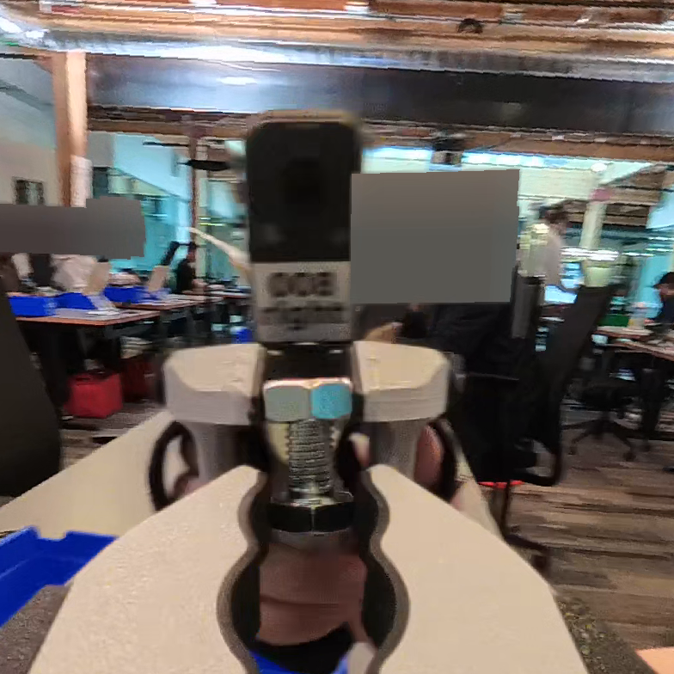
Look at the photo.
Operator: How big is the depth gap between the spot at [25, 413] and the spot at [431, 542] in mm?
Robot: 1481 millimeters
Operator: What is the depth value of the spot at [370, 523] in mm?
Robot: 117 millimeters
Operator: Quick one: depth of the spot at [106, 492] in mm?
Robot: 1090 millimeters
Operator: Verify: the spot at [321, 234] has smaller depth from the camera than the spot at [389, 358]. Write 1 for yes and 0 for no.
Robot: 0
